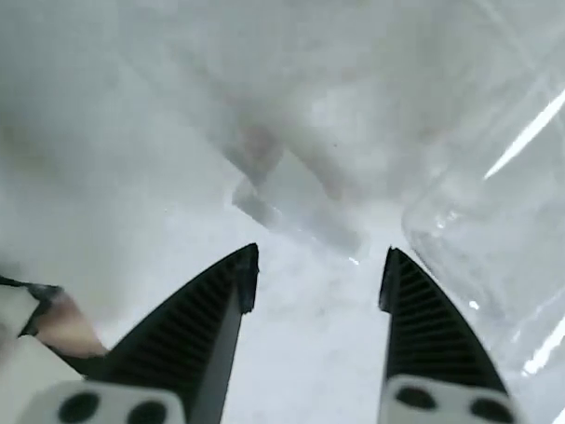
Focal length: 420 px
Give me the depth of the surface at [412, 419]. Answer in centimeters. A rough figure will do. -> ~7 centimeters
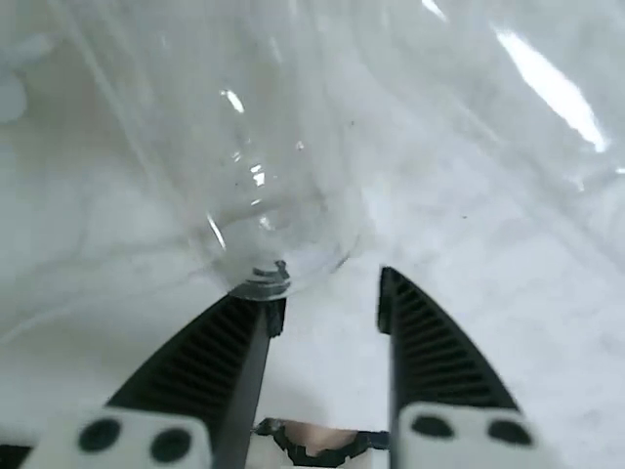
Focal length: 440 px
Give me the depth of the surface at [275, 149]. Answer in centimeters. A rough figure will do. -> ~12 centimeters
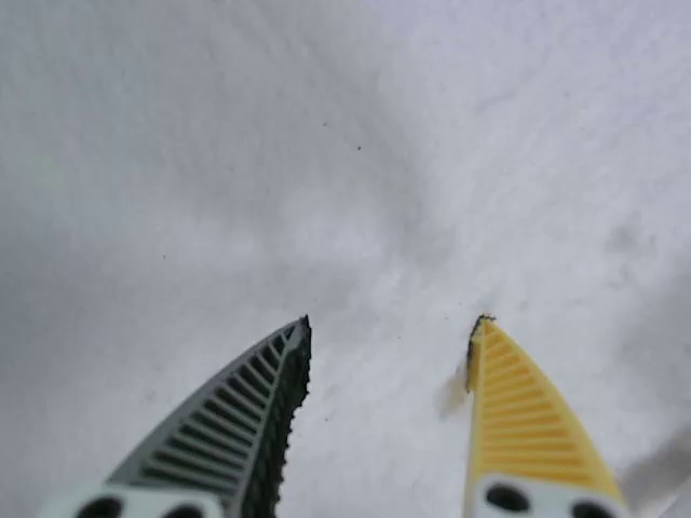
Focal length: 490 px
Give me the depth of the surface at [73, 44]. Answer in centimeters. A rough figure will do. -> ~13 centimeters
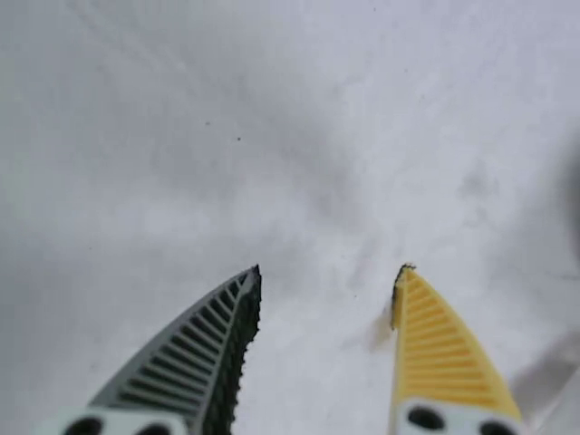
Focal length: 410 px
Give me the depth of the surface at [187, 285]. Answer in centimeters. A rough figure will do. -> ~15 centimeters
